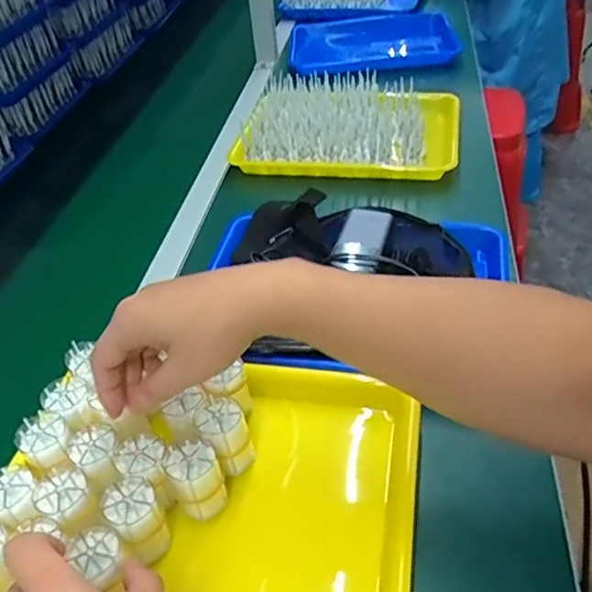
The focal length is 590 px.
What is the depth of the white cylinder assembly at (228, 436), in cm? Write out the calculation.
Edge pixels: (208, 404), (249, 465)
Actual size ≈ 6.2 cm
Apparent size = √((249 − 208)² + (465 − 404)²) = 73 px
Depth = focal length × actual size / apparent size = 590 × 6.2 / 73 = 50.1 cm
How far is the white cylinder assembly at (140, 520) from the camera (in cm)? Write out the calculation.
Edge pixels: (112, 484), (166, 551)
Actual size ≈ 6.5 cm
Apparent size = √((166 − 112)² + (551 − 484)²) = 86 px
Depth = focal length × actual size / apparent size = 590 × 6.5 / 86 = 44.6 cm
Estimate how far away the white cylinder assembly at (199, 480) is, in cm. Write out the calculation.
Edge pixels: (182, 442), (213, 517)
Actual size ≈ 6.4 cm
Apparent size = √((213 − 182)² + (517 − 442)²) = 81 px
Depth = focal length × actual size / apparent size = 590 × 6.4 / 81 = 46.6 cm
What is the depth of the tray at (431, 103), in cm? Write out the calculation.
Edge pixels: (237, 137), (458, 136)
Actual size ≈ 33.7 cm
Apparent size = √((458 − 237)² + (137 − 136)²) = 221 px
Depth = focal length × actual size / apparent size = 590 × 33.7 / 221 = 90.0 cm
